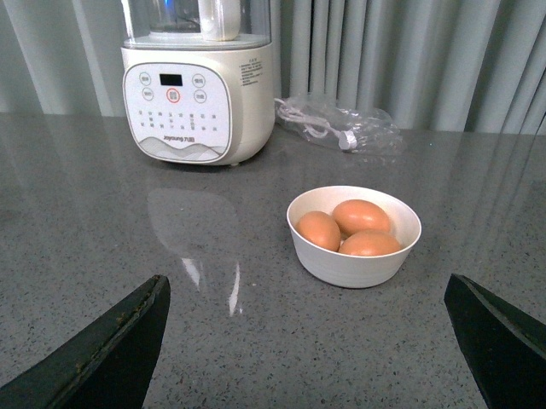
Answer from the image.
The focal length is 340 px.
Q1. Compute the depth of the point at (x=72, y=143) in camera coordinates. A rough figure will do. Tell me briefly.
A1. 24 inches, roughly.

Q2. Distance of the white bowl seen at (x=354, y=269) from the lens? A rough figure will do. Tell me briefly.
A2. 11 inches or so.

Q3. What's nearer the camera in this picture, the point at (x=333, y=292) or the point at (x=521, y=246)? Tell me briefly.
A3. The point at (x=333, y=292), I think.

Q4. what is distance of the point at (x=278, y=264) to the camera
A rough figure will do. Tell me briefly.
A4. Roughly 13 inches from the viewpoint.

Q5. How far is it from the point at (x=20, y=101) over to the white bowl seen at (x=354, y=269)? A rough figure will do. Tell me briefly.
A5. Around 35 inches.

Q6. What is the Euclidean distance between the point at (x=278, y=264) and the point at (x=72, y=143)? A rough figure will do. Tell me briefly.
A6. Estimated: 20 inches.

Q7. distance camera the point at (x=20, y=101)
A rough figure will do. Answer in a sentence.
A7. It's 31 inches away.

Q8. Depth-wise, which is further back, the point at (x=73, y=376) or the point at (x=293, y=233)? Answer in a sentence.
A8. The point at (x=293, y=233) sits farther back.

